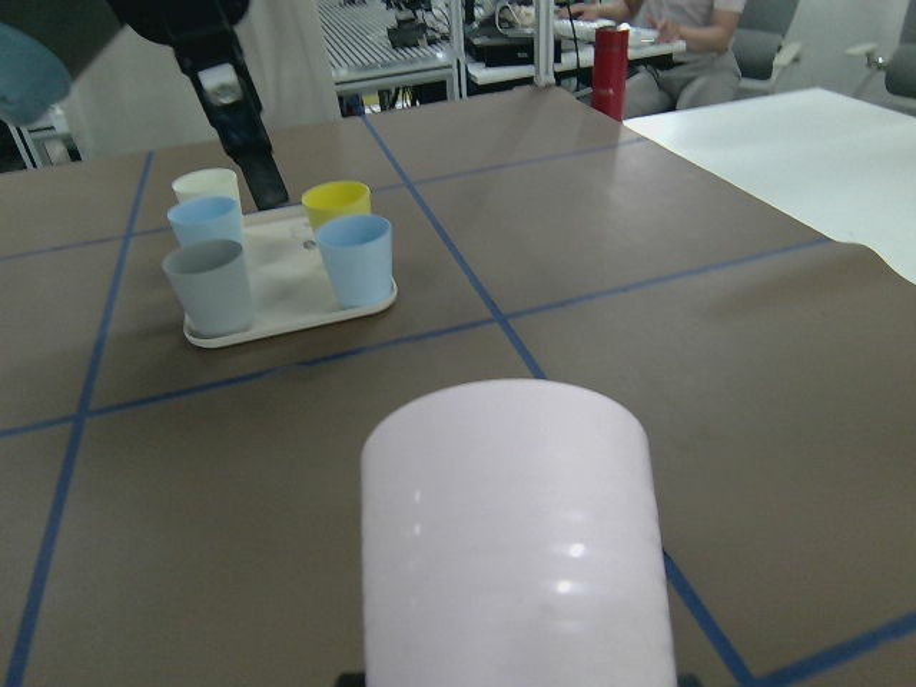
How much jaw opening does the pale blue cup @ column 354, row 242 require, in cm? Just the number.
6.6

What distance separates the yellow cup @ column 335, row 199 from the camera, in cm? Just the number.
73.2

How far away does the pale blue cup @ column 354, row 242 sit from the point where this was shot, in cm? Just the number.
66.6

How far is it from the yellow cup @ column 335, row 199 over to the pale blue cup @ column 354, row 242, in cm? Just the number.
9.3

